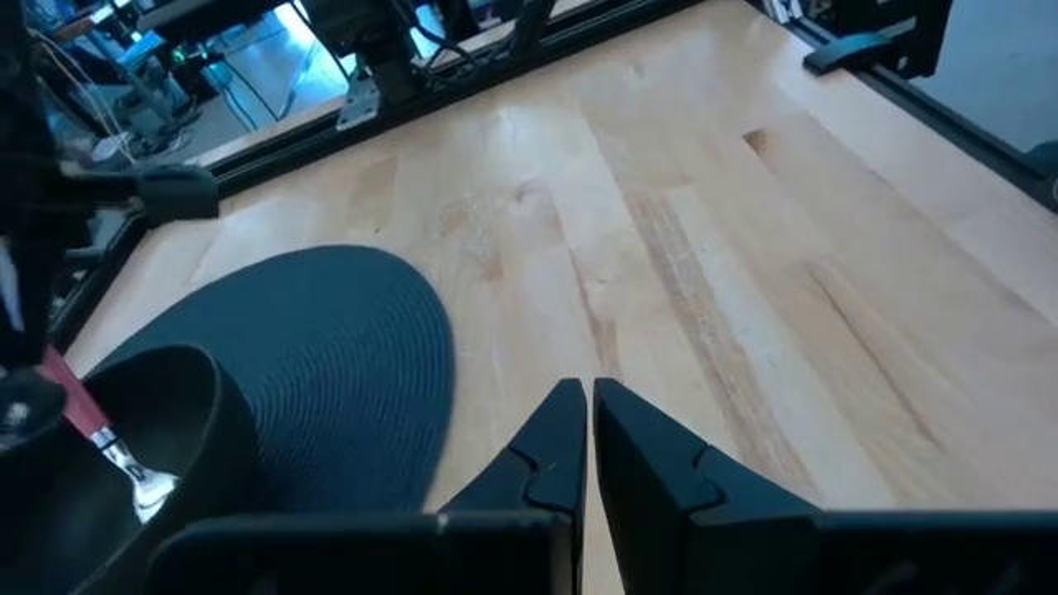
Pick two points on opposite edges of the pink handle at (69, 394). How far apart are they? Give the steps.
Actual size ≈ 4.9 cm
Edge pixels: (43, 359), (96, 431)
Size in pixels = √((96 - 43)² + (431 - 359)²) = 89 px
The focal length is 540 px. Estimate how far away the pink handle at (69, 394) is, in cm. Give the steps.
Distance = focal length × actual size / size in pixels = 540 × 4.9 / 89 = 29.7 cm
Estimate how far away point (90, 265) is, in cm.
56.2
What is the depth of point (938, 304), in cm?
24.1
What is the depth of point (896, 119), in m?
0.330
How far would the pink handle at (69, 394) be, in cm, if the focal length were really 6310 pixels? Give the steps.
Distance = focal length × actual size / size in pixels = 6310 × 4.9 / 89 = 347.4 cm
